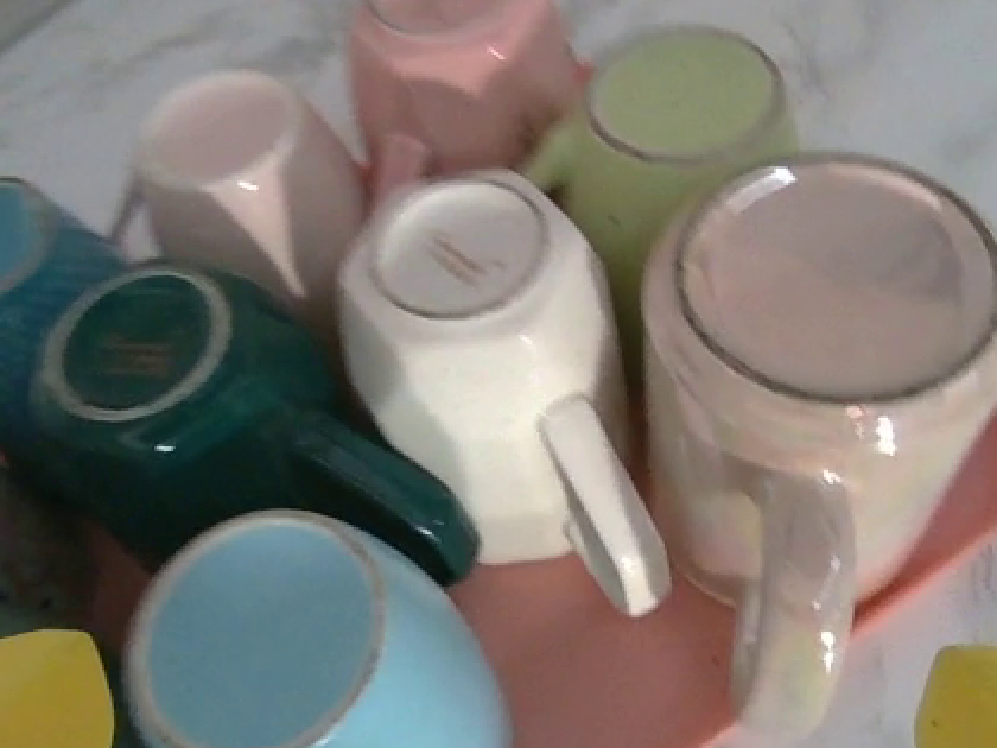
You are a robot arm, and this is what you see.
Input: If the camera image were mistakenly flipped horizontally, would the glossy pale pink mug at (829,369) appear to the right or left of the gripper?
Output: left
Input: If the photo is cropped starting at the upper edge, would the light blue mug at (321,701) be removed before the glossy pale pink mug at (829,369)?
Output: no
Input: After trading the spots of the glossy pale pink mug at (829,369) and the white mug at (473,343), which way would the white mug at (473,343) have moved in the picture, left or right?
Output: right
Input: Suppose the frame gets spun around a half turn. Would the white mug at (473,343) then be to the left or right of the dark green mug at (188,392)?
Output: left
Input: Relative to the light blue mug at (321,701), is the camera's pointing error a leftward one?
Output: no
